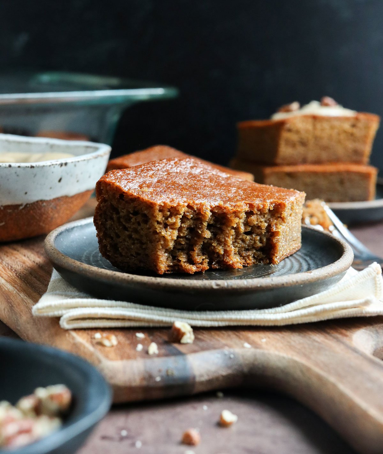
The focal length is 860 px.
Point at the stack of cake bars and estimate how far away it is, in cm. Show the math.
Pixel: (312, 154)
Opposite edges: (238, 146), (376, 169)
Apparent size = sqrt((376 - 238)**2 + (169 - 146)**2) = 140 px
Physical size ~ 11.2 cm
Depth = focal length * physical size / apparent size = 860 * 11.2 / 140 = 68.8 cm
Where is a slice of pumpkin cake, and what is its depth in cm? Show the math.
Pixel: (192, 218)
Opposite edges: (96, 212), (299, 225)
Apparent size = sqrt((299 - 96)**2 + (225 - 212)**2) = 203 px
Physical size ~ 9.9 cm
Depth = focal length * physical size / apparent size = 860 * 9.9 / 203 = 41.9 cm
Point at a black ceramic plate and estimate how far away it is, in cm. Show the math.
Pixel: (199, 286)
Opposite edges: (53, 265), (340, 279)
Apparent size = sqrt((340 - 53)**2 + (279 - 265)**2) = 287 px
Physical size ~ 12.8 cm
Depth = focal length * physical size / apparent size = 860 * 12.8 / 287 = 38.4 cm
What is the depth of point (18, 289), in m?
0.42
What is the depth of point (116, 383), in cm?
34.2
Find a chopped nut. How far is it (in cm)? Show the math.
Pixel: (53, 399)
Opposite edges: (39, 401), (71, 396)
Apparent size = sqrt((71 - 39)**2 + (401 - 396)**2) = 32 px
Physical size ~ 1.2 cm
Depth = focal length * physical size / apparent size = 860 * 1.2 / 32 = 32.2 cm
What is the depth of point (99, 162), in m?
0.51
